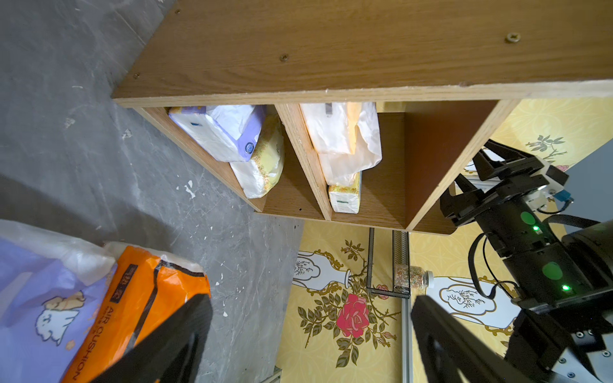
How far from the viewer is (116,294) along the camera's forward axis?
169 millimetres

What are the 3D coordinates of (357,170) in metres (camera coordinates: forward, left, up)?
(0.251, -0.058, 0.016)

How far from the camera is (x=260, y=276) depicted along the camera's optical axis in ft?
1.74

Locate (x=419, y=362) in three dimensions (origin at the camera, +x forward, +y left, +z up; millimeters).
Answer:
(652, -338, -506)

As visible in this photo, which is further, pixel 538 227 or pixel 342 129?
pixel 538 227

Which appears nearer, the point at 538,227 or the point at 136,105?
the point at 136,105

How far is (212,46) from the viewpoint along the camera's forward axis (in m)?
0.20

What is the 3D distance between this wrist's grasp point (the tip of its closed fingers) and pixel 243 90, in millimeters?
149

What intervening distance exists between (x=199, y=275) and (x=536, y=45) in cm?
32.2

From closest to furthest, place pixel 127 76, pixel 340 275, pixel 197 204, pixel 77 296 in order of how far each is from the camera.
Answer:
pixel 77 296
pixel 127 76
pixel 197 204
pixel 340 275

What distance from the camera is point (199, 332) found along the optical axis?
0.09 meters

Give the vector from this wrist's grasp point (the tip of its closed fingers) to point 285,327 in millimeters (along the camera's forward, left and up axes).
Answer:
(684, 81, -432)

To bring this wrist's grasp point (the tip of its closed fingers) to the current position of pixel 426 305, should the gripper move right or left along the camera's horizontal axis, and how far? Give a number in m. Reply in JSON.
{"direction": "right", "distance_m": 0.047}

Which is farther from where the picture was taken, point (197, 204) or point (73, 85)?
point (197, 204)

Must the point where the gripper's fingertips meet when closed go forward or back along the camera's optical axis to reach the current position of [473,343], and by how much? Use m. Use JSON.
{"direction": "back", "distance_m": 0.028}

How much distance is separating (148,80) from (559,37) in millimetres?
307

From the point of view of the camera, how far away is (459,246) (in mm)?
807

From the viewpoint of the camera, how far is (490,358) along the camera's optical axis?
0.06 m

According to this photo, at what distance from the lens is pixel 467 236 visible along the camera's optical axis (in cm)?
81.8

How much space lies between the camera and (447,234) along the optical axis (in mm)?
378

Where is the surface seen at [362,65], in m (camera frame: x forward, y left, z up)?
(0.152, -0.038, 0.080)

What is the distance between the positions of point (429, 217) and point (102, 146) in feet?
1.52

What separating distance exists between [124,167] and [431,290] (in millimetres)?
898

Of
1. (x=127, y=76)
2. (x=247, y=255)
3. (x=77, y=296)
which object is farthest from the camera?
(x=247, y=255)

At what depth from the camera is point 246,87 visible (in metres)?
0.17

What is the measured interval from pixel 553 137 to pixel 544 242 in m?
0.70

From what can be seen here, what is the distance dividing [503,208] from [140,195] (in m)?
0.43
